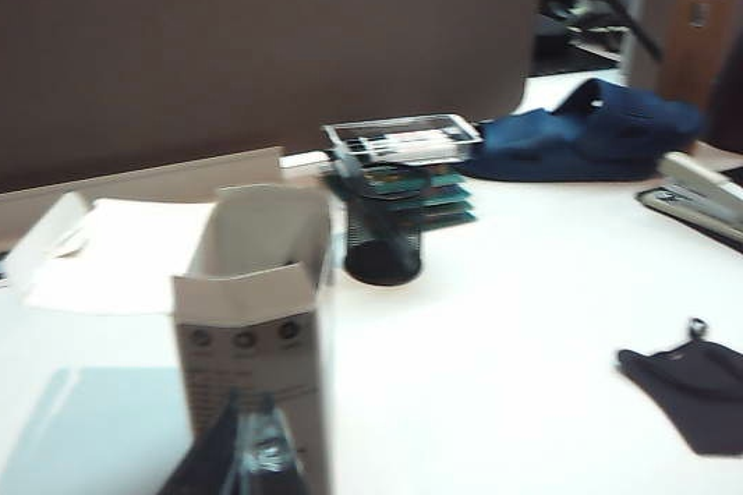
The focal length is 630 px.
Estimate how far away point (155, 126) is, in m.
0.789
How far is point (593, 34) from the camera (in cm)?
149.4
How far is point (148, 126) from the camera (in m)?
0.786
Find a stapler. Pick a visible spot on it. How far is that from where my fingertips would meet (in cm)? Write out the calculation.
Where the fingertips would meet: at (247, 415), depth ~ 9.5 cm
Stapler: at (697, 195), depth ~ 71.1 cm
Forward = object depth - fingertip depth = 71.1 - 9.5 = 61.6 cm
Right of the fingertips ~ 44.4 cm
Down from the fingertips ~ 0.0 cm
Distance = sqrt(forward**2 + right**2 + down**2) = sqrt(61.6**2 + 44.4**2 + 0.0**2) = 75.9 cm
